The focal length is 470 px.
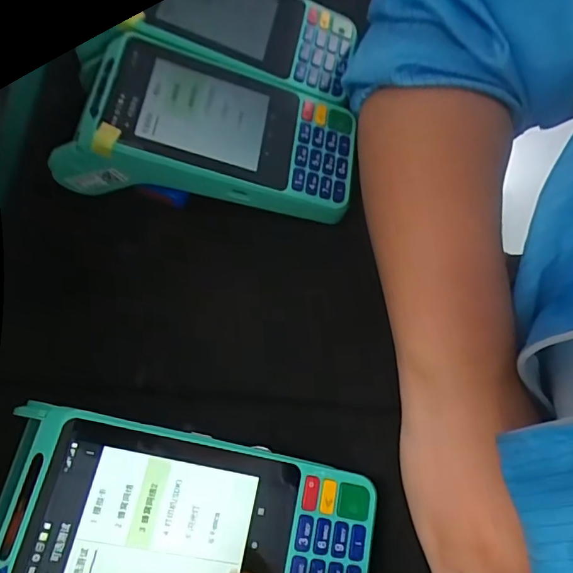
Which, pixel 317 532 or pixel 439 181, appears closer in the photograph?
pixel 317 532

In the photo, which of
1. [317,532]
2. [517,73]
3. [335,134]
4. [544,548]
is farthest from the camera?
[335,134]

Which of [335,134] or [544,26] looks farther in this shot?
[335,134]

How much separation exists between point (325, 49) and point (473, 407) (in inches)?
9.60

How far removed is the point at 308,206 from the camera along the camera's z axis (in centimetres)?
26.9

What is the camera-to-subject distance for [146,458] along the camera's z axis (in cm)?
19.2

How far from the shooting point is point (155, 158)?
242 millimetres

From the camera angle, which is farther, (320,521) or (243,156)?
(243,156)

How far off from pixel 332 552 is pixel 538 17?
0.259 metres

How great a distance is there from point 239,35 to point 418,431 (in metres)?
0.327

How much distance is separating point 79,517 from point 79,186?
181mm

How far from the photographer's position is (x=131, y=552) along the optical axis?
0.593 feet

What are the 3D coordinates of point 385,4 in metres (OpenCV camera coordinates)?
(0.056, -0.160, 0.268)

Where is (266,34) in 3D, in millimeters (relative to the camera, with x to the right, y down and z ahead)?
(-16, -201, 377)

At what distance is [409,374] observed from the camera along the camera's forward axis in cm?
23.0

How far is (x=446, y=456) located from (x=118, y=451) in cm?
14.1

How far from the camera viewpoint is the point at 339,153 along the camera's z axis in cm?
28.2

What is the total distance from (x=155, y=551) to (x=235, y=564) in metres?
0.032

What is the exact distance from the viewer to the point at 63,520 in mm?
177

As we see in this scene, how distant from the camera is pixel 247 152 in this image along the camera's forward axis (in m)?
0.261

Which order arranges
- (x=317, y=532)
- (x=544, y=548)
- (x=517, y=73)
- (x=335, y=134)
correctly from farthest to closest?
(x=335, y=134) > (x=517, y=73) > (x=317, y=532) > (x=544, y=548)

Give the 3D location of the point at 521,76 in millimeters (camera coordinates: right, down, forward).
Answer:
(116, -104, 233)

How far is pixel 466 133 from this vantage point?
249 millimetres
